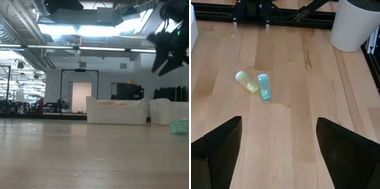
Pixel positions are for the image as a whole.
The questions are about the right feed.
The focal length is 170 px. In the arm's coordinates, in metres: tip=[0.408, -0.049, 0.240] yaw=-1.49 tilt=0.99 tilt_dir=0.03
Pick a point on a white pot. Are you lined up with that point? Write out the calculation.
White pot: pixel (360, 23)
Where the gripper would land if it went straight down: (261, 188)
Offset right in the image ≈ 0.245 m
Offset up in the image ≈ 0.357 m
Image right, in the arm's axes = (cos(yaw), sin(yaw)) = (cos(-1.49), sin(-1.49)) = (0.081, -0.997)
Image up, in the arm's axes = (-sin(yaw), cos(yaw)) = (0.997, 0.081)
Move = offset right × image right + offset up × image up = 0.245 × (0.081, -0.997) + 0.357 × (0.997, 0.081) = (0.376, -0.215) m
New position = tip + move = (0.408, -0.049) + (0.376, -0.215) = (0.784, -0.264) m
Length of the move = √(0.376² + (-0.215)²) = 0.433 m
Lined up (within 0.02 m)? 0.433 ≥ 0.02, so no
